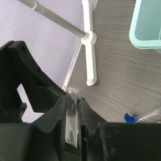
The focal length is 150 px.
farther from camera: the spot at pixel x=90, y=23 than the spot at pixel x=30, y=90? Answer yes or no. Yes.
I'd like the distance from the camera to the spot at pixel x=143, y=112. No need to be exact. Use a full sentence. The range from the camera to the spot at pixel x=143, y=112 is 385 millimeters.
How far off is the spot at pixel x=2, y=99 from whoever took this picture? No need to be exact. Use a full sentence. Looking through the camera, the spot at pixel x=2, y=99 is about 145 millimeters away.
